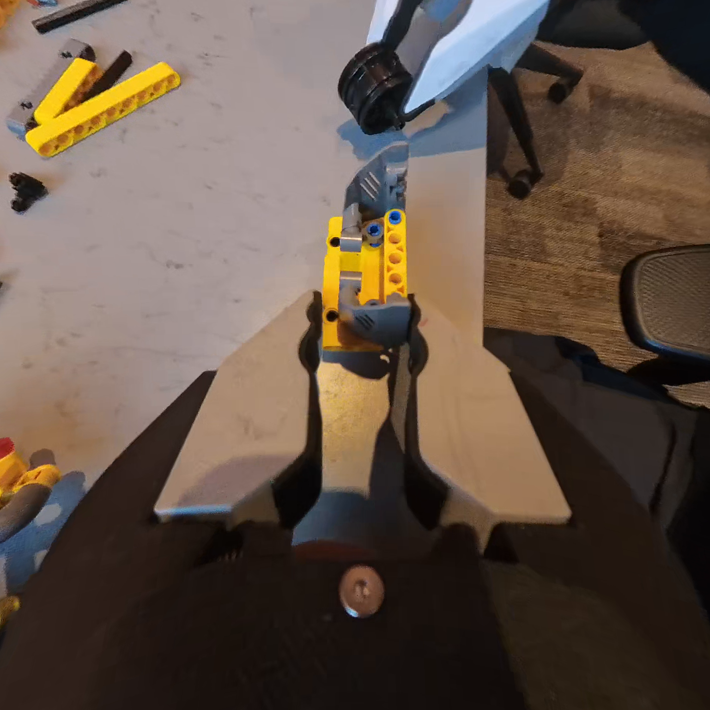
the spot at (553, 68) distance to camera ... 955 mm.
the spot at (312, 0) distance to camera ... 198 mm.
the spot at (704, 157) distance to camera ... 1097 mm.
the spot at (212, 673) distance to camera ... 46 mm.
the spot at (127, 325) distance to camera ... 150 mm.
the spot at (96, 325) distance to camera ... 149 mm.
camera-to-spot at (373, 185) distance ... 135 mm.
